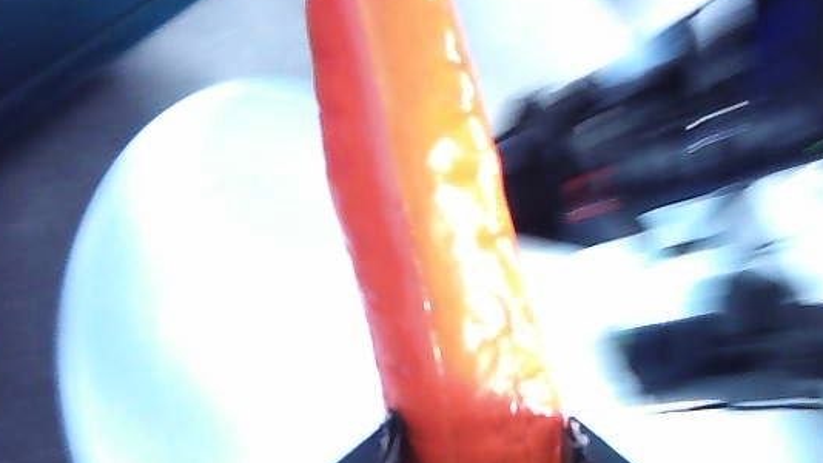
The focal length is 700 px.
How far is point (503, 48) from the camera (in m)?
0.558
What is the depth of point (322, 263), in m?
0.343
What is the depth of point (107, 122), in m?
0.285
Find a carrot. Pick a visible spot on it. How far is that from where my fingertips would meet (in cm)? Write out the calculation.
Where the fingertips would meet: pixel (482, 440), depth ≈ 13.3 cm
Carrot: pixel (433, 269), depth ≈ 12.2 cm
Forward = object depth − fingertip depth = 12.2 − 13.3 = -1.1 cm
Right of the fingertips ≈ -0.9 cm
Down from the fingertips ≈ -3.2 cm
Distance = √(forward² + right² + down²) = √((-1.1)² + (-0.9)² + (-3.2)²) = 3.5 cm
